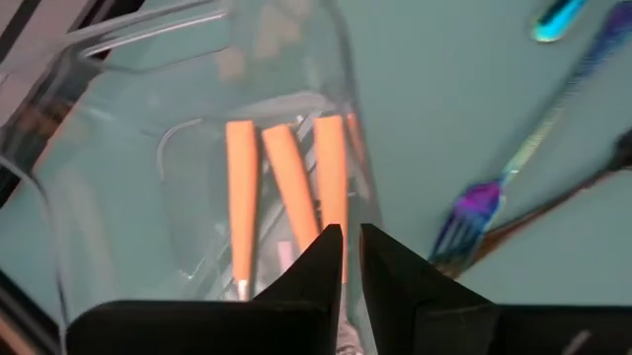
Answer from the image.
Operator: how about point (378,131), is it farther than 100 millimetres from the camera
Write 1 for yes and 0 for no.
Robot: 1
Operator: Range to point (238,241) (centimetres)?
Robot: around 22.1 centimetres
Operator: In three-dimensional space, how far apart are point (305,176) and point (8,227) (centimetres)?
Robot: around 25.6 centimetres
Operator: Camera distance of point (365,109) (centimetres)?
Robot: around 22.3 centimetres
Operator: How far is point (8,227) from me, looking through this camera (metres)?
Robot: around 0.262 metres
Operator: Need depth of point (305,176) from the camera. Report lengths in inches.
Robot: around 8.5 inches
